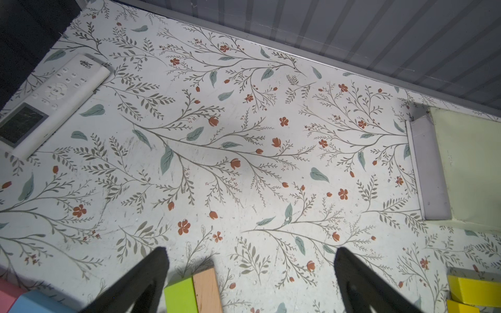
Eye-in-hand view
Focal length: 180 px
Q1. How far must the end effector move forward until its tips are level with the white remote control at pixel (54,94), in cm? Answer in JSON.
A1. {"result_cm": 18.9}

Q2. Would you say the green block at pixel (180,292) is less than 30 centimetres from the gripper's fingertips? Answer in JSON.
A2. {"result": true}

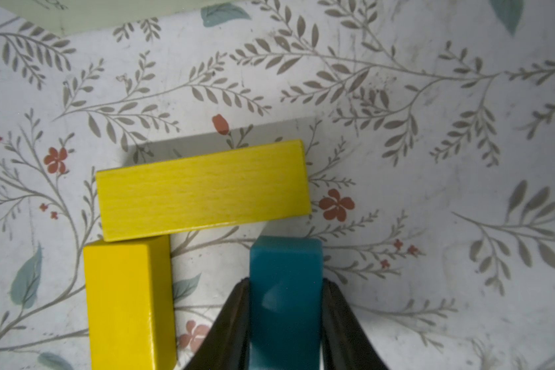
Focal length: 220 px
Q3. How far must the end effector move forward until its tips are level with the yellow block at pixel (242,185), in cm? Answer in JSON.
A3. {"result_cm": 1.5}

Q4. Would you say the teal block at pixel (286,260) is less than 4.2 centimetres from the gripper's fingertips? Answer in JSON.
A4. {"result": true}

